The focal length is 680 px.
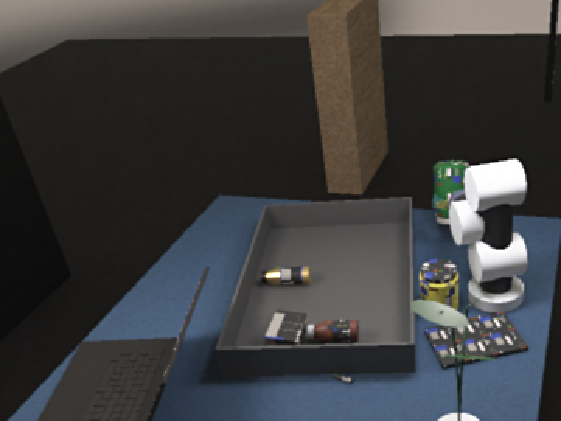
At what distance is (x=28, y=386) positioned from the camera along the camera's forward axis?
2.54 metres

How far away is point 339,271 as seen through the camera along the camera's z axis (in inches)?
66.02

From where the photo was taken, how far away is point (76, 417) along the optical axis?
134.9 cm

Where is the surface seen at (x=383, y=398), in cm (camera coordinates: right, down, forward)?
(19.8, 36.3, 127.6)

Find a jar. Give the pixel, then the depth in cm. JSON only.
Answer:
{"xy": [440, 283], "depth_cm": 142.0}

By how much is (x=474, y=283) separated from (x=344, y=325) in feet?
1.06

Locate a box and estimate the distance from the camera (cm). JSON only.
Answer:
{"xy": [286, 328], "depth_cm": 140.6}

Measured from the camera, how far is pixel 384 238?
5.836ft

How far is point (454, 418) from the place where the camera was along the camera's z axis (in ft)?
3.63

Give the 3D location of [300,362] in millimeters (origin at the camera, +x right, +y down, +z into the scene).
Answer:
(41, 308, 1354)

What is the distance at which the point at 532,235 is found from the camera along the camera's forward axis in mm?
1693

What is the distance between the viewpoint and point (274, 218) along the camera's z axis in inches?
74.50

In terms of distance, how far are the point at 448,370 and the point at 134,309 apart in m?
0.78

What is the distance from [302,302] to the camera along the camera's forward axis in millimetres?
1587

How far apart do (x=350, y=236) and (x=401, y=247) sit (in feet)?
0.50

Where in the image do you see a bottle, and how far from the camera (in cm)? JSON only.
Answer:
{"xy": [334, 331], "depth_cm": 141.5}
